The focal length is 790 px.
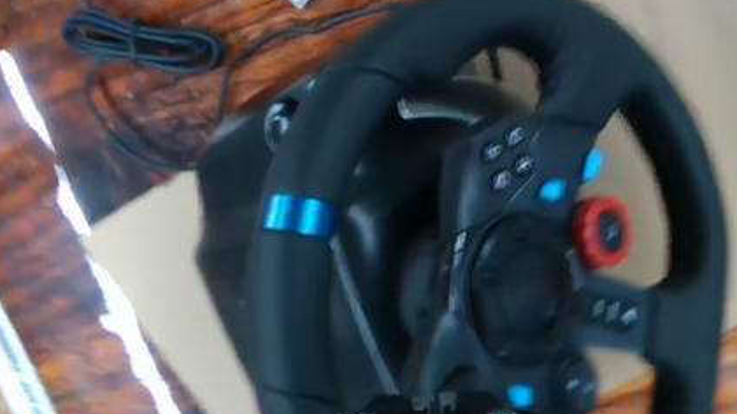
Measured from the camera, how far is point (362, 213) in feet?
1.286

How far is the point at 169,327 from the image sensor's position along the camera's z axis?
1.956 feet

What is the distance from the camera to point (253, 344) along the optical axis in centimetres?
28.3

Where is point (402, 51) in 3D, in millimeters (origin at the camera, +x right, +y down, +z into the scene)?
(13, -60, 308)

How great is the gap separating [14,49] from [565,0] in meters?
0.389

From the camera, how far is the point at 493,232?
352mm

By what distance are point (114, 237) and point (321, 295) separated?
1.115ft

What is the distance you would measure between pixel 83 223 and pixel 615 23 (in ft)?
1.314

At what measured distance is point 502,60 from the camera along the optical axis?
497mm

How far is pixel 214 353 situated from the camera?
595 mm

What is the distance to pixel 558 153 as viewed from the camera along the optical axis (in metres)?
0.370

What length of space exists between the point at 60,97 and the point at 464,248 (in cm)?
34.7

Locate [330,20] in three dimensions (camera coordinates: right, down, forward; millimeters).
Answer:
(-24, -120, 515)

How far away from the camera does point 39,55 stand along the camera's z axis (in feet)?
1.841

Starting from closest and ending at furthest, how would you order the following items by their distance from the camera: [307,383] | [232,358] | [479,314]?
[307,383]
[479,314]
[232,358]

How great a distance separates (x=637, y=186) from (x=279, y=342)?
0.313m

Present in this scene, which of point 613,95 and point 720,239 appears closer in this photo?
point 613,95

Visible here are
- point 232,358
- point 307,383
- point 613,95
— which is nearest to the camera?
point 307,383

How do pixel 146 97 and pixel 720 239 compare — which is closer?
pixel 720 239

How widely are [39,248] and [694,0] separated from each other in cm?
48.1

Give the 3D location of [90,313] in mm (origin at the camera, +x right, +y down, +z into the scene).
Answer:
(-205, 79, 610)

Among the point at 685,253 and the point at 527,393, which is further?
the point at 685,253

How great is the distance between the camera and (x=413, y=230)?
0.396 meters
